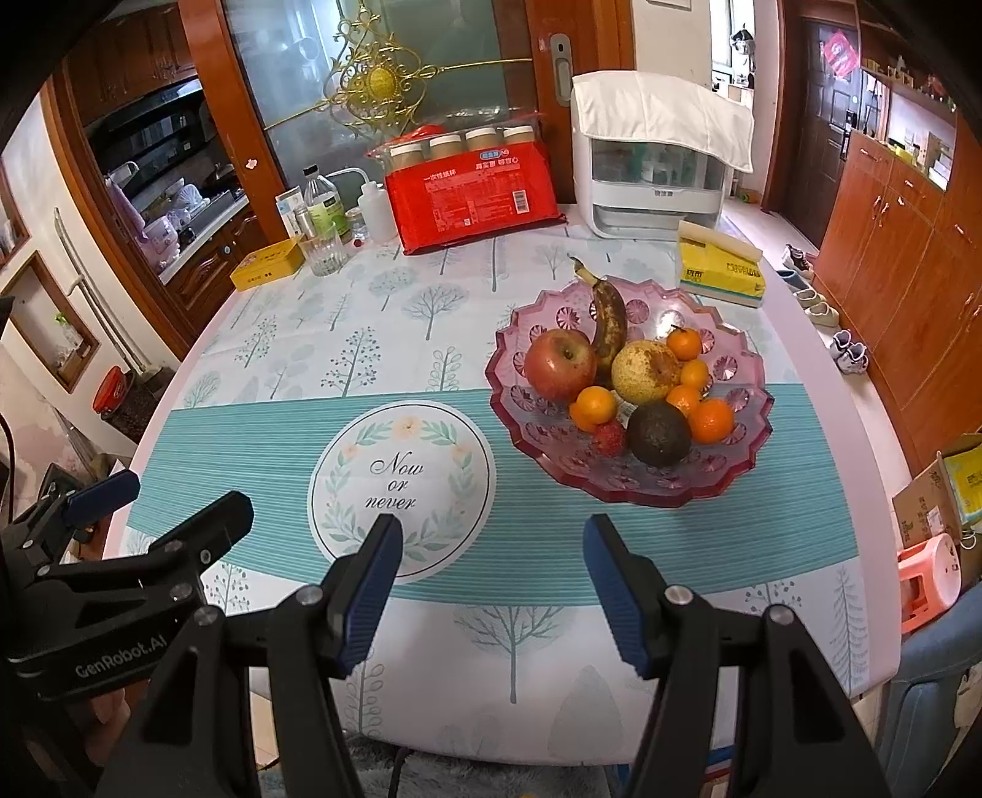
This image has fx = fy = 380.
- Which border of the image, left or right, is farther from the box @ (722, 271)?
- left
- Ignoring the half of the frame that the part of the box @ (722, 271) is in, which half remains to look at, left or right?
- left
